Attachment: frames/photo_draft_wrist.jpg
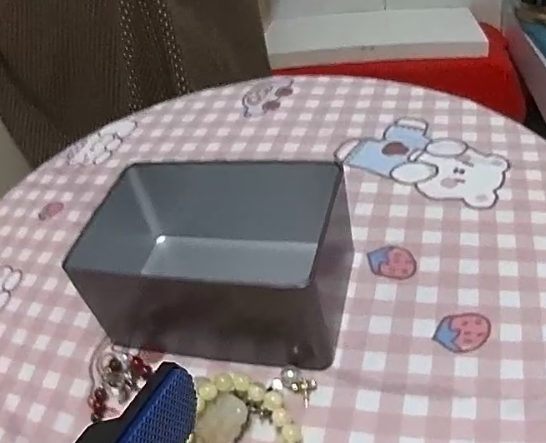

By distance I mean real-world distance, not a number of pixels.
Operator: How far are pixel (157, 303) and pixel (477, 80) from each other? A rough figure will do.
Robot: 126 centimeters.
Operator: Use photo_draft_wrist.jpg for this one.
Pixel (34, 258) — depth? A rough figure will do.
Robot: 39 centimeters.
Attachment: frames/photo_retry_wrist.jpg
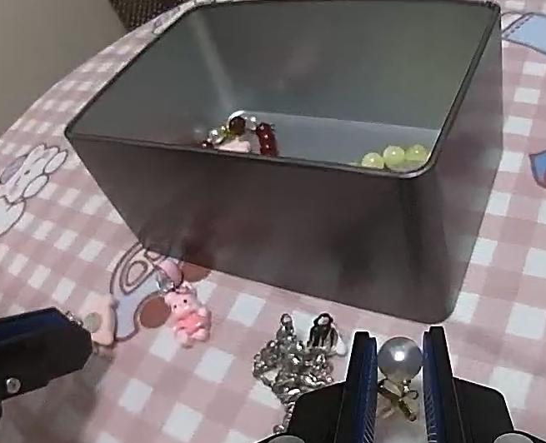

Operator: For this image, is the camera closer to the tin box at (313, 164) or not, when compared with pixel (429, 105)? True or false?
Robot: True.
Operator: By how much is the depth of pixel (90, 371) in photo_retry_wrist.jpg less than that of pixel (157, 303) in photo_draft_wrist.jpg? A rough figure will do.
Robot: 6 centimeters.
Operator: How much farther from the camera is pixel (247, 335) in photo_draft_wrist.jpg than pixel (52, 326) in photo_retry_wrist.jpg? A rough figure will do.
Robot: 9 centimeters.
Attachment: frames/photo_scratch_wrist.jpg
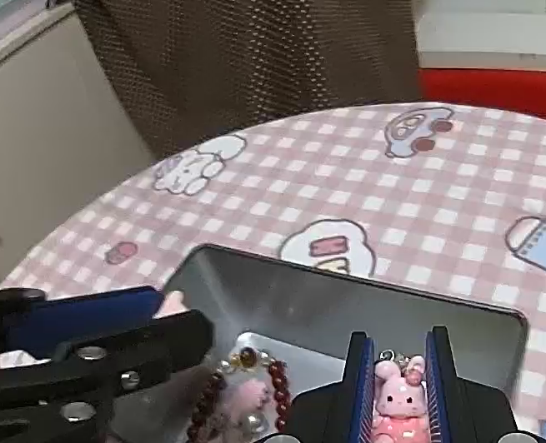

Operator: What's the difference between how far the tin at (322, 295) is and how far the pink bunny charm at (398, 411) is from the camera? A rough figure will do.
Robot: 10 centimeters.
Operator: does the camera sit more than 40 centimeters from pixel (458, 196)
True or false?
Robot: False.
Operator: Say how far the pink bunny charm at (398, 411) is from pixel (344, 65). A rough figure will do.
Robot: 83 centimeters.
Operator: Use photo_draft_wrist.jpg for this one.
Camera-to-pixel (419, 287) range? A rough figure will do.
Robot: 29 centimeters.
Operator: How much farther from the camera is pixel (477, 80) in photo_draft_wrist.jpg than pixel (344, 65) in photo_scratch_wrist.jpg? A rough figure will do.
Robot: 41 centimeters.
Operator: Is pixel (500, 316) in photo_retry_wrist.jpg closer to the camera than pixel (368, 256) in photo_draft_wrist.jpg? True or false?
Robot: True.
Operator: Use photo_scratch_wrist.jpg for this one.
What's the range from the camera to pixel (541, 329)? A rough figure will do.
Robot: 22 centimeters.
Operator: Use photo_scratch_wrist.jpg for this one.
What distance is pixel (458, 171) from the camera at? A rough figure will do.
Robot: 32 centimeters.
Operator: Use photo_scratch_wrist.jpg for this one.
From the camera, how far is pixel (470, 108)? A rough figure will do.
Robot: 38 centimeters.
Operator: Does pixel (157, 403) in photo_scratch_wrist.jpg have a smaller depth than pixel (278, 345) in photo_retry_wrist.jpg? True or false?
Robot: False.
